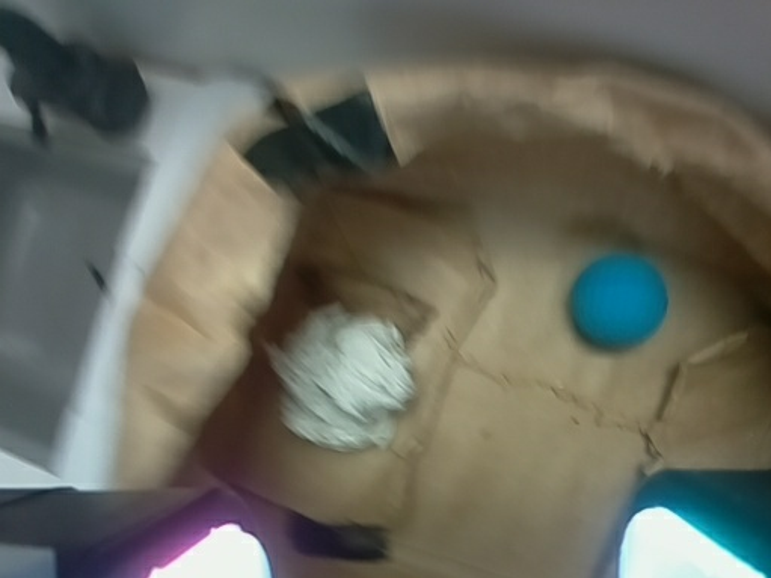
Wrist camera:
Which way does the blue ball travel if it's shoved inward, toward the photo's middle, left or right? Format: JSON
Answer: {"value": "left"}
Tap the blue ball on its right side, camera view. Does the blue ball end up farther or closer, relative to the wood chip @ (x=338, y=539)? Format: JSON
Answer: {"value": "closer"}
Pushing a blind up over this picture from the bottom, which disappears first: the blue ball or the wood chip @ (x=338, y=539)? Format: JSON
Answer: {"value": "the wood chip"}
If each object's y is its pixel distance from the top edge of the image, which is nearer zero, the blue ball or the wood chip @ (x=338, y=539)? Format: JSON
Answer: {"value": "the blue ball"}
